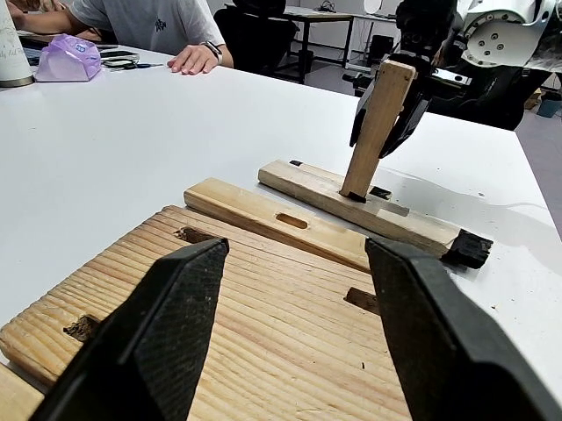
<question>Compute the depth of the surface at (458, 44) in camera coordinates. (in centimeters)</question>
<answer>25.8 cm</answer>
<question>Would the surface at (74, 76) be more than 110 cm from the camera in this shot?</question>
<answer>No</answer>
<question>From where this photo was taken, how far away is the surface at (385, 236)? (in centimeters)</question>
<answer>25.3 cm</answer>
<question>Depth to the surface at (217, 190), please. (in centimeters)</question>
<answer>25.1 cm</answer>
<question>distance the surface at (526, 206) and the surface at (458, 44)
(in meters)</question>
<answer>0.212 m</answer>
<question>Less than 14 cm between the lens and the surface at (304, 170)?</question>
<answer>No</answer>
